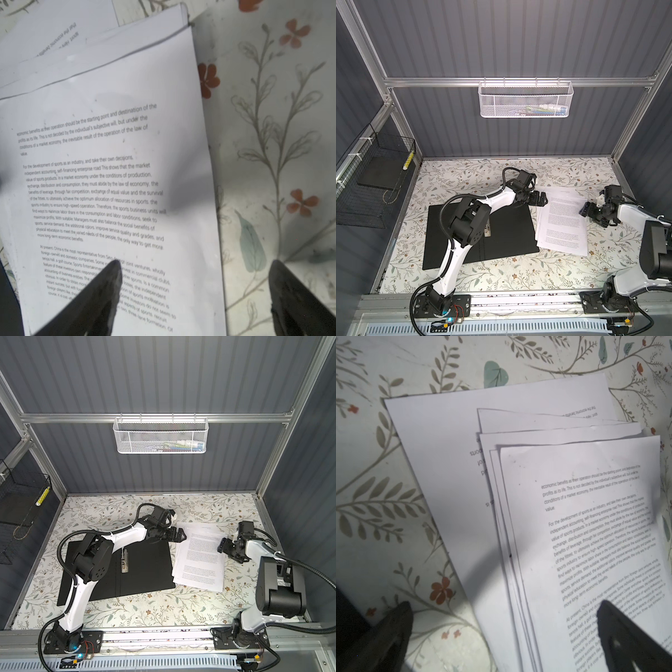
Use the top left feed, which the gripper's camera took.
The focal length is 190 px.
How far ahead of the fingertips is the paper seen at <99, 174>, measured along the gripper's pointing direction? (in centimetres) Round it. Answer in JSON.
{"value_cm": 6}
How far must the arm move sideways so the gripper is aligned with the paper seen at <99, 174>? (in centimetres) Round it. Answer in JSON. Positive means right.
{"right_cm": -7}
